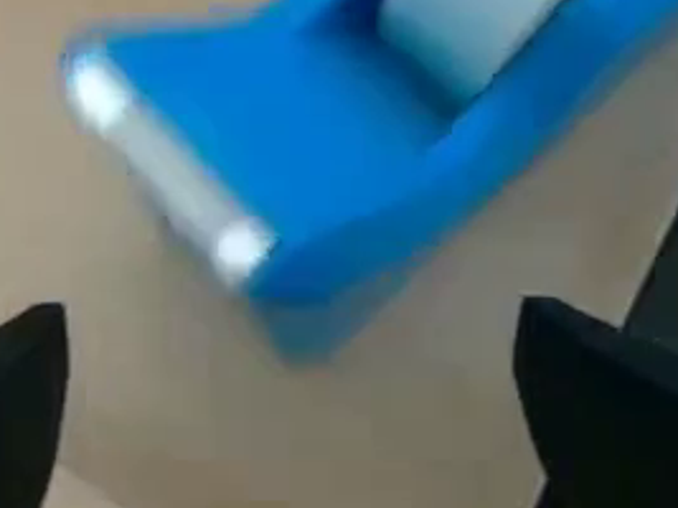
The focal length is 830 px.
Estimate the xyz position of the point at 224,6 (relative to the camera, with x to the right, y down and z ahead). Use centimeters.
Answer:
(-2.3, -5.0, 16.3)

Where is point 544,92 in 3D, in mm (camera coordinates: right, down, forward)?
(27, -22, 113)

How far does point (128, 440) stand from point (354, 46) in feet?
0.26

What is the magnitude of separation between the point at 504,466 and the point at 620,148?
0.196 feet

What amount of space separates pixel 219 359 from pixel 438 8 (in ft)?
0.24

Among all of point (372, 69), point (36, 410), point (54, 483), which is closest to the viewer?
point (36, 410)

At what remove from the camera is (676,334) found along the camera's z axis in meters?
0.15

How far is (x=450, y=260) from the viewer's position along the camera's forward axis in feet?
0.50

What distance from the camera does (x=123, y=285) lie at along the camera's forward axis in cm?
15.1

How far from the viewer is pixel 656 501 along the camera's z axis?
8.6 cm

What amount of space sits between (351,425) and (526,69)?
0.226 ft

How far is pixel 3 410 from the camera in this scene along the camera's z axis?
0.08 meters

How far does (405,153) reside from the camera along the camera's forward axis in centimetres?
11.4

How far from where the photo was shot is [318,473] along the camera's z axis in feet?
0.48

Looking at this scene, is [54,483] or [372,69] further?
[54,483]

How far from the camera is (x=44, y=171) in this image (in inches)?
6.13

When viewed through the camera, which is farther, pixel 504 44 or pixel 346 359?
pixel 346 359

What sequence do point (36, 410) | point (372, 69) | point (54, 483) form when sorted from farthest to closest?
point (54, 483) → point (372, 69) → point (36, 410)

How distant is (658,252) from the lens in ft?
0.49

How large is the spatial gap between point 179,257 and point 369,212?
0.06 meters

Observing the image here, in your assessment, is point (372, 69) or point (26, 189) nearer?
point (372, 69)

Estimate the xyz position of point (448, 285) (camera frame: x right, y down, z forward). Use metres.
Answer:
(0.019, 0.005, 0.152)

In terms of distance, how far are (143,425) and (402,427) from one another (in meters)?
0.04
